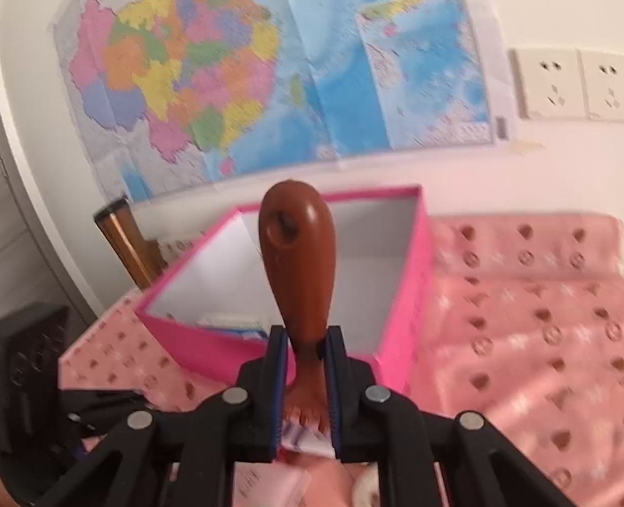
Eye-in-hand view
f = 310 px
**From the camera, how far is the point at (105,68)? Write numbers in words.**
nineteen inches

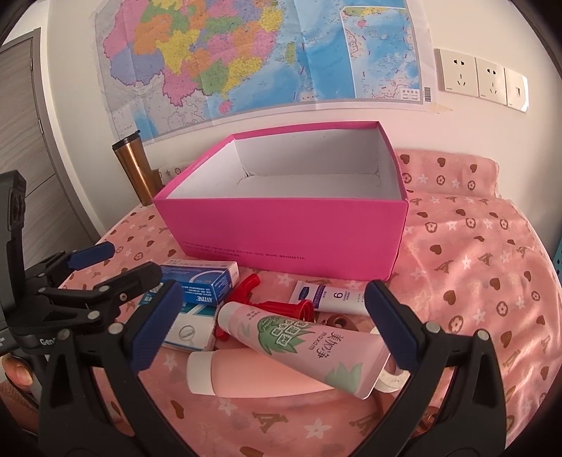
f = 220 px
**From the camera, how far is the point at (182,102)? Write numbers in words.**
eighteen inches

